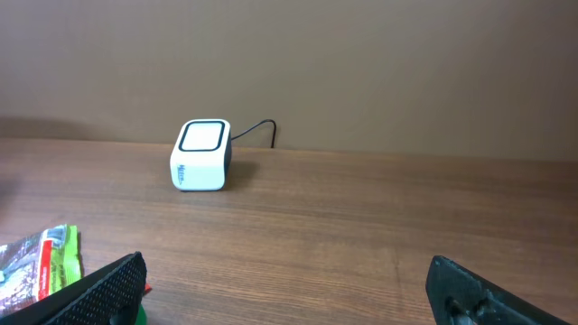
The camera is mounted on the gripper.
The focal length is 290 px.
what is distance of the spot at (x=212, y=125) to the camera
About 536 mm.
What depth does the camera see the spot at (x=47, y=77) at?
About 661 mm.
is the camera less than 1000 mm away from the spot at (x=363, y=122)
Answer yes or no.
Yes.
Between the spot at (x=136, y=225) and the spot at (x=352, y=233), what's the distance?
About 302 mm.
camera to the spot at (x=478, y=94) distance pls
About 533 mm.
